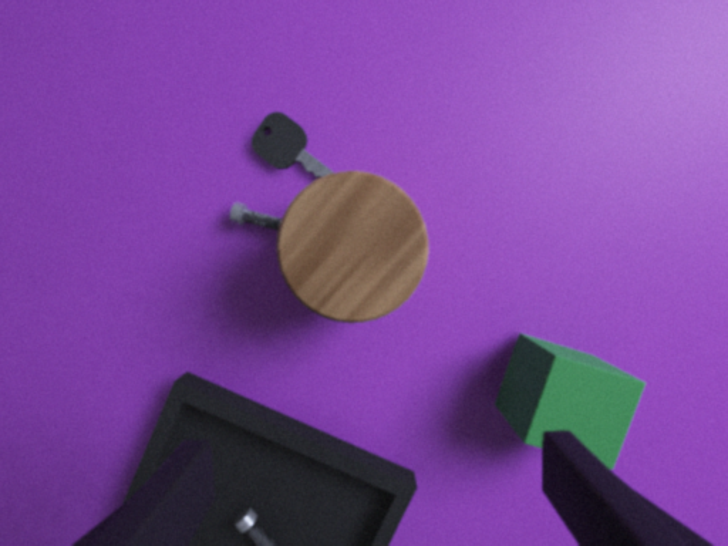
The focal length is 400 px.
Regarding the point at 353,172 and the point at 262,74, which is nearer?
the point at 353,172

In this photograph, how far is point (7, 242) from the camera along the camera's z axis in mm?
180

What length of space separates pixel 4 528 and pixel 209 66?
24.0 centimetres

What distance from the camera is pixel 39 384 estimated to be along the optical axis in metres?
0.18

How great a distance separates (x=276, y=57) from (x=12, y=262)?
0.15 meters

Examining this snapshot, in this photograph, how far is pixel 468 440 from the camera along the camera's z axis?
0.18 meters

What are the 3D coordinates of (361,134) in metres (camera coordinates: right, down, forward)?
(-0.001, -0.061, 0.174)

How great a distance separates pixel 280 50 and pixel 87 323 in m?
0.15

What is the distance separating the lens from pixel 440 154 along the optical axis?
0.17 metres

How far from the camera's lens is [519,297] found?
0.18m

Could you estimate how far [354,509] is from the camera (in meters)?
0.19

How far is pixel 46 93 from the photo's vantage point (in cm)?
17.4

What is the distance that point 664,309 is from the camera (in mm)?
179

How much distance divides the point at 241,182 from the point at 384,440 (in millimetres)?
135

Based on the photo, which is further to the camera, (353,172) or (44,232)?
(44,232)

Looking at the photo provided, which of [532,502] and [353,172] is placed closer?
[353,172]

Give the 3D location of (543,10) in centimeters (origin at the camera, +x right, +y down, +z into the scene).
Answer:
(7.7, -11.2, 16.8)
